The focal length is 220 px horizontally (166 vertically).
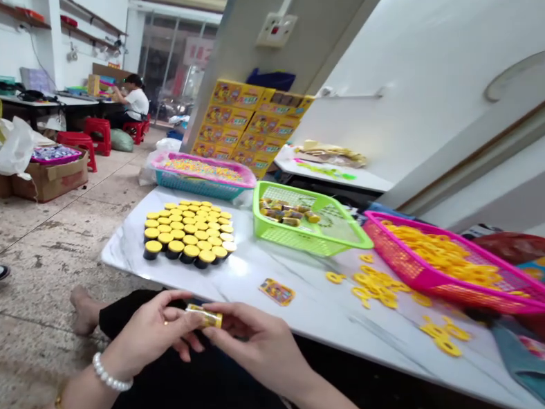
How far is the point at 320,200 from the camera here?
904 millimetres

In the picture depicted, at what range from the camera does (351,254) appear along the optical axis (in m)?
0.77

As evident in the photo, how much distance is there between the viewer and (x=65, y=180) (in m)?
1.11

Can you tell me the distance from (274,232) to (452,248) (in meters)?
0.56

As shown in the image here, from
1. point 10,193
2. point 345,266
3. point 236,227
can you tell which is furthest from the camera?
point 10,193

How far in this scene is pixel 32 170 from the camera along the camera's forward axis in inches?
34.13

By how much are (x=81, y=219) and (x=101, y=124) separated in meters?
1.57

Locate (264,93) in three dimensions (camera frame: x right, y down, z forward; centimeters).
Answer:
(-2.6, -49.0, 78.7)

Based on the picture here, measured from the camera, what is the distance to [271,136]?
0.89 meters

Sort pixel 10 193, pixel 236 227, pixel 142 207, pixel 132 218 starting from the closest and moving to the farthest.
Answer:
pixel 132 218 < pixel 142 207 < pixel 236 227 < pixel 10 193

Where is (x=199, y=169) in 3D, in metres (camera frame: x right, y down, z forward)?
(-0.249, -0.174, 0.780)

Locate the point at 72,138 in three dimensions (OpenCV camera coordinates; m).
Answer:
(-1.560, -0.750, 1.308)

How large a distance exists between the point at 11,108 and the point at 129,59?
10.150 ft

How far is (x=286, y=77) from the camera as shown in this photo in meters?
0.81

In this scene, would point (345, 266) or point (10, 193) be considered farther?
point (10, 193)

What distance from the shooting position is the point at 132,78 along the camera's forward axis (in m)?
2.37

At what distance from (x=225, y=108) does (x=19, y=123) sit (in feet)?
3.78

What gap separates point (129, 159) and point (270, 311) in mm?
2595

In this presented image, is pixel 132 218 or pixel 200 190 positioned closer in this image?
pixel 132 218

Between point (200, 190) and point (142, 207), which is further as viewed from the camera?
point (200, 190)

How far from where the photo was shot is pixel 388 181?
210.6 centimetres

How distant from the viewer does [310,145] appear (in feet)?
7.36

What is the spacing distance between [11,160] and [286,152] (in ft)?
5.60
